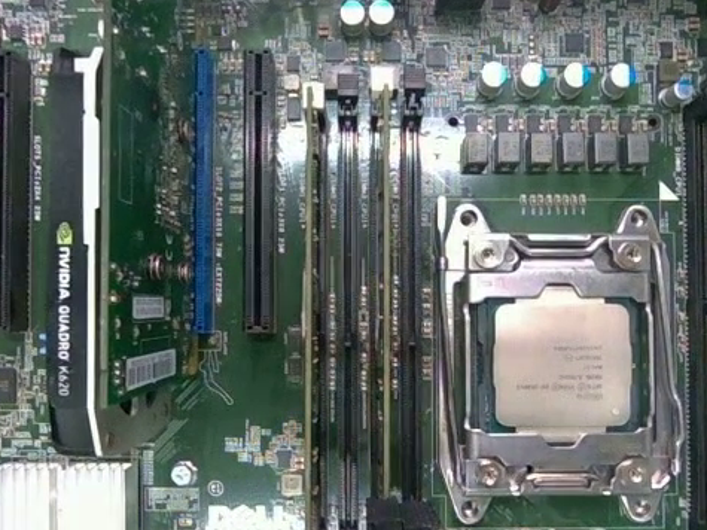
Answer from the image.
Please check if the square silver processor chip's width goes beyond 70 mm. No
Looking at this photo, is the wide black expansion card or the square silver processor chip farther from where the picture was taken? The square silver processor chip
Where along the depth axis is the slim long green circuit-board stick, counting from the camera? 191 mm
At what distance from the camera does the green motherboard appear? 192 mm
